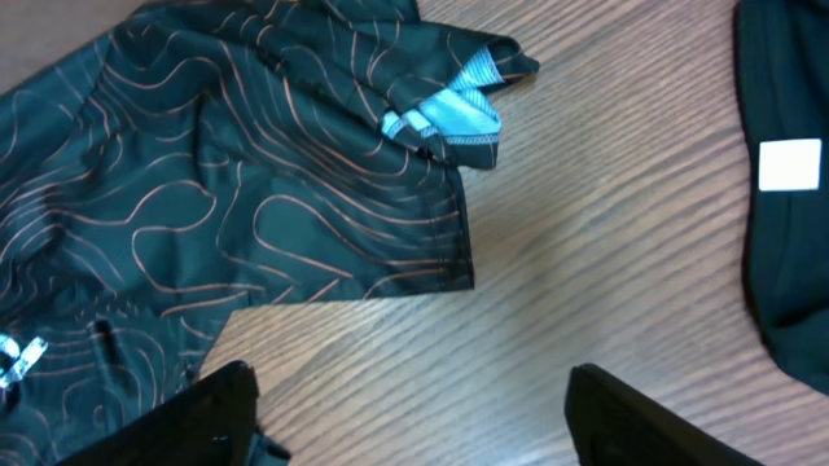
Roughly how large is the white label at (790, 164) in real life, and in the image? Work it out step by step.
Physical size ≈ 2.7 cm
Endpoints: (790, 140), (790, 190)
Apparent size = 190 - 140 = 50 px
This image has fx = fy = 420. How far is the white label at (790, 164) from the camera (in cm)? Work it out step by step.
Distance = focal length · physical size / apparent size = 420 · 2.7 / 50 = 22.7 cm
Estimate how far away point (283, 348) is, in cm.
29.1
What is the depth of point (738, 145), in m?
0.236
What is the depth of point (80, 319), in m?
0.308
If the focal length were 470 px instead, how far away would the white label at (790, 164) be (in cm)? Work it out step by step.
Distance = focal length · physical size / apparent size = 470 · 2.7 / 50 = 25.4 cm
